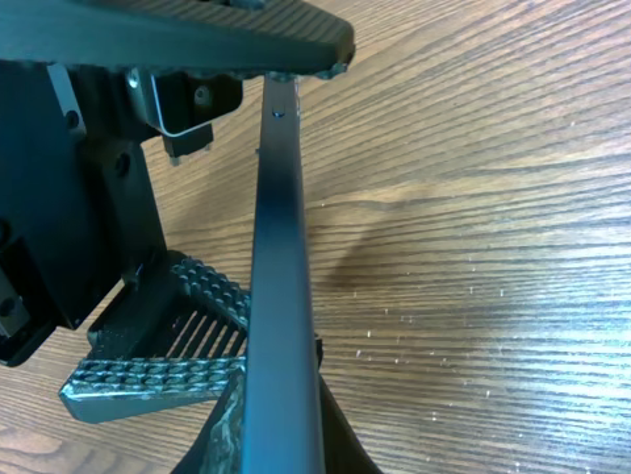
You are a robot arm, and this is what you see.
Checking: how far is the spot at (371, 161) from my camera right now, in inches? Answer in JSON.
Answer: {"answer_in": 10.4}
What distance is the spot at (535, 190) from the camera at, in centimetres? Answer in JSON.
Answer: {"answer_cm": 20.4}
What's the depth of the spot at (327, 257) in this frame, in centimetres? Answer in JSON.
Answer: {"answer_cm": 25.1}
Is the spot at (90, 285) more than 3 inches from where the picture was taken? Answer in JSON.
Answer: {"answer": true}
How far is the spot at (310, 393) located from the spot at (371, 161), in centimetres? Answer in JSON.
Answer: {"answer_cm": 21.6}
